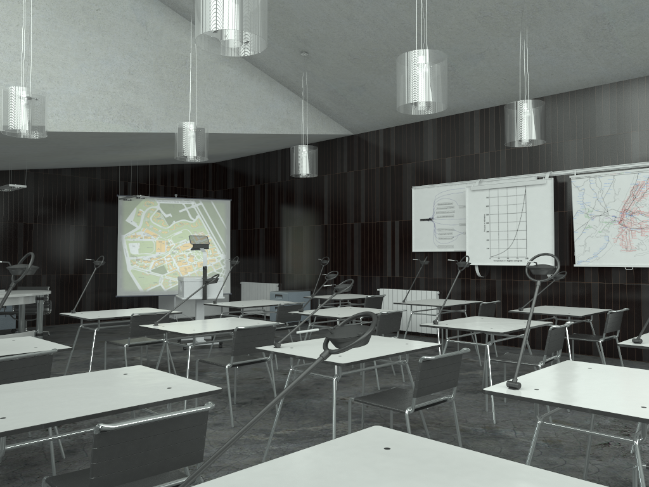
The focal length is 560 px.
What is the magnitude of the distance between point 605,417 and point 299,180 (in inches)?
280

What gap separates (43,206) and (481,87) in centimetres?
739

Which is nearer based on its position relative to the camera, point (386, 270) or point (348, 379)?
point (348, 379)

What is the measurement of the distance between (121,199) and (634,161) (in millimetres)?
7269

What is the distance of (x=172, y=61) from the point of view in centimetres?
704

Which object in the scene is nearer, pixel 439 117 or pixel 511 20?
pixel 511 20

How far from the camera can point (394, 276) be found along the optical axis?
28.8ft

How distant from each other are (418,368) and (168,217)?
8.26 meters

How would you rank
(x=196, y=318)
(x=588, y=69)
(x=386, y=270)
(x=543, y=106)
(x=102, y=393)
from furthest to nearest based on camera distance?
(x=386, y=270) → (x=196, y=318) → (x=588, y=69) → (x=543, y=106) → (x=102, y=393)

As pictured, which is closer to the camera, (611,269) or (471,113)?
(611,269)

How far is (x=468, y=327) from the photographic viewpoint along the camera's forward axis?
4225 millimetres

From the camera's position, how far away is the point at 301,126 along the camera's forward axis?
8.58m

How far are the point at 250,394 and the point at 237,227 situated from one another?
23.0 ft

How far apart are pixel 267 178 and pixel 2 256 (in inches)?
187

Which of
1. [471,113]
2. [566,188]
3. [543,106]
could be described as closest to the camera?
[543,106]

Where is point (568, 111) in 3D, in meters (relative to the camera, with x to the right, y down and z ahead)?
(3.05, -1.64, 7.02)

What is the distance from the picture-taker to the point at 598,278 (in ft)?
22.0

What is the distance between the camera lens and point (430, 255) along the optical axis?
834 cm

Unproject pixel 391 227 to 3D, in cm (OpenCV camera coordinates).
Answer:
(105, -25, 884)

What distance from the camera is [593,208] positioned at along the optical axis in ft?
21.7

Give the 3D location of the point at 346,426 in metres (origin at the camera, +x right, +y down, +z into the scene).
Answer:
(0.15, 1.28, 3.94)

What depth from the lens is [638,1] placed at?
5408 mm

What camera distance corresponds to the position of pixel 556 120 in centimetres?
711
